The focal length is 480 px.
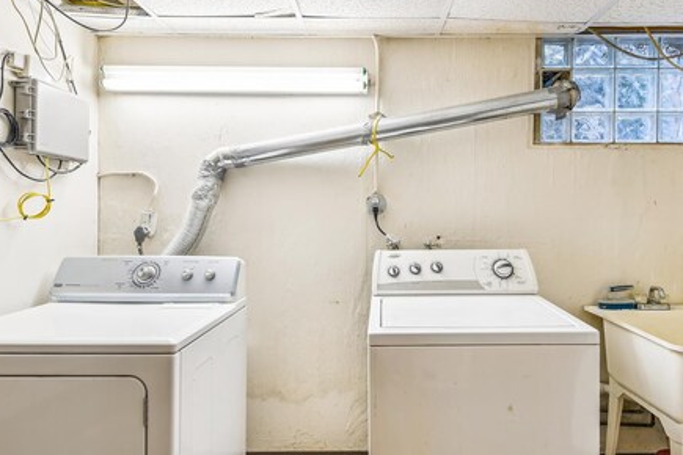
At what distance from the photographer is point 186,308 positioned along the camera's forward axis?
1817 millimetres

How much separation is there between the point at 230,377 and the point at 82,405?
58 centimetres

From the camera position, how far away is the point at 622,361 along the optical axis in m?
1.89

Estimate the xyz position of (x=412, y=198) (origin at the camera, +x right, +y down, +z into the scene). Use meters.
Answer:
(0.34, -0.14, 2.29)

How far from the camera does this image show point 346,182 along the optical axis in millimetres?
2309

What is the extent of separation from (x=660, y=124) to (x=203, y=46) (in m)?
2.25

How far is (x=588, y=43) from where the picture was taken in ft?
7.32

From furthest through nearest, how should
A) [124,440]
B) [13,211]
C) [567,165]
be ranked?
[567,165] > [13,211] > [124,440]

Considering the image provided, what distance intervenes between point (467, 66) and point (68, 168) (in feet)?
6.04

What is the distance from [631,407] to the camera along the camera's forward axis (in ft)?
7.14

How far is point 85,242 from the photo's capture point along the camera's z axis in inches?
90.9

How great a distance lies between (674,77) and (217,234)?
7.71 feet

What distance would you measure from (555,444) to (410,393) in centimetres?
45

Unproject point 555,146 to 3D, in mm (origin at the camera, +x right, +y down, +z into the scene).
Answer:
(1032, -390, 2228)

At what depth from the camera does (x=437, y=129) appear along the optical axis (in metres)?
2.12

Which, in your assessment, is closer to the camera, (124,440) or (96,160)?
(124,440)

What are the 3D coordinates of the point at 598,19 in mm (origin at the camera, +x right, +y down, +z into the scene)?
(1126, -909, 1987)

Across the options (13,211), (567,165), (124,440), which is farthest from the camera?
(567,165)

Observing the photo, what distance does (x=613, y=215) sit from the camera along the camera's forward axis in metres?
2.21

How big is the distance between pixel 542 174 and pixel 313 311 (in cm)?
128

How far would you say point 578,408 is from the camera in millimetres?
1362

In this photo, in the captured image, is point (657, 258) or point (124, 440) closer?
point (124, 440)

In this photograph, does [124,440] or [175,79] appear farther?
[175,79]
